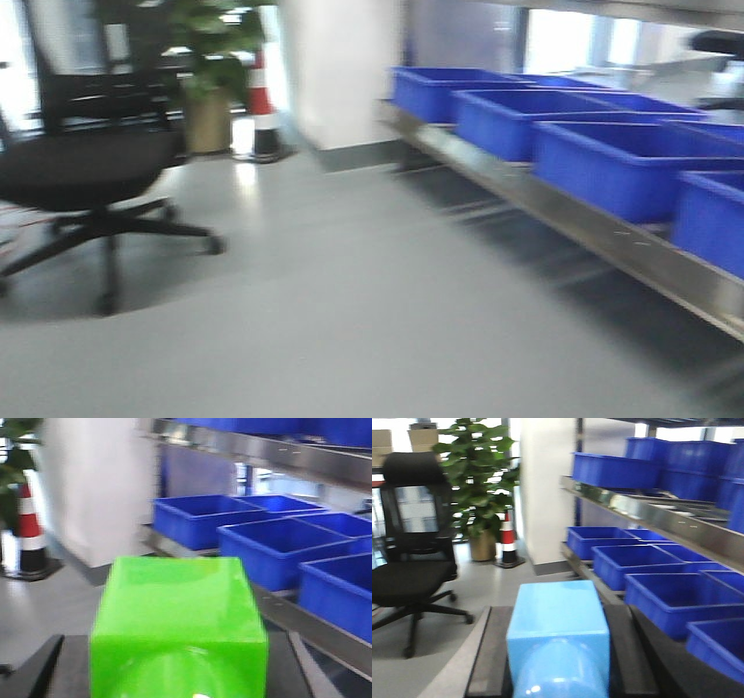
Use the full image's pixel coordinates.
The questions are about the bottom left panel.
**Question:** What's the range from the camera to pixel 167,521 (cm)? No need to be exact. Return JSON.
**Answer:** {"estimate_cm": 212}

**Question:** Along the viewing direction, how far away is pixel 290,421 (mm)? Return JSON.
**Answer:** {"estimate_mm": 1876}

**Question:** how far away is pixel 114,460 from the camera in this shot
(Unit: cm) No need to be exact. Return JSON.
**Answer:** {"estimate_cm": 222}

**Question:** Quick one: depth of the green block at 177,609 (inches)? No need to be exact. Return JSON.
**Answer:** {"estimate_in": 4}

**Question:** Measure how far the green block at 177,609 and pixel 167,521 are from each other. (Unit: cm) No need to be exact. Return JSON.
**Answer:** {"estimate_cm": 203}

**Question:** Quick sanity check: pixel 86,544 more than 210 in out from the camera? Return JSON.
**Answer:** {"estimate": false}

